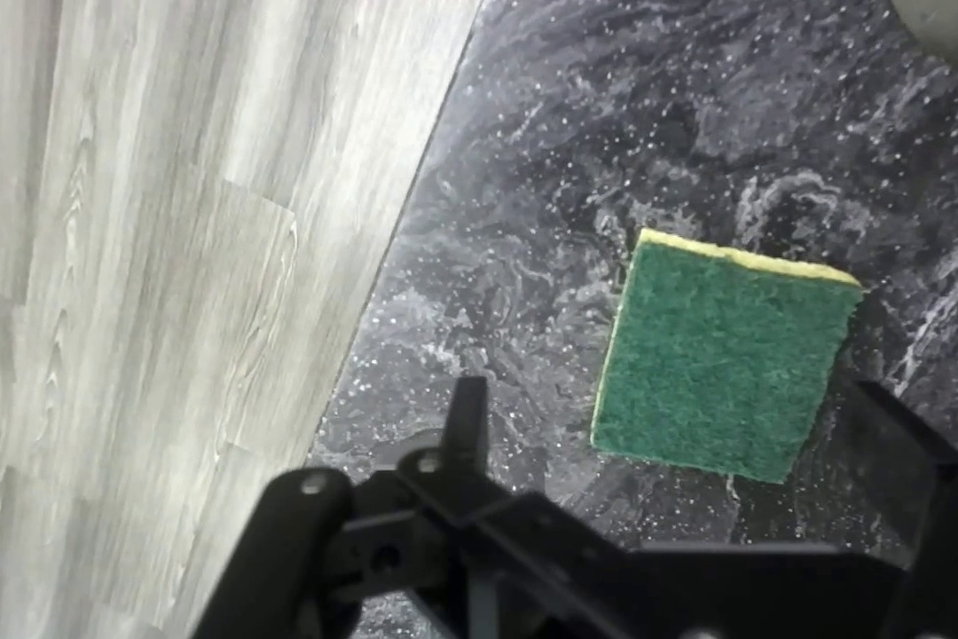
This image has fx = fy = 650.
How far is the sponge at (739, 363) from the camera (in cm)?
21.4
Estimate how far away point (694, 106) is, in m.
0.20
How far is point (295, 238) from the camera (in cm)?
126.9
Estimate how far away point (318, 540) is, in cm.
9.3
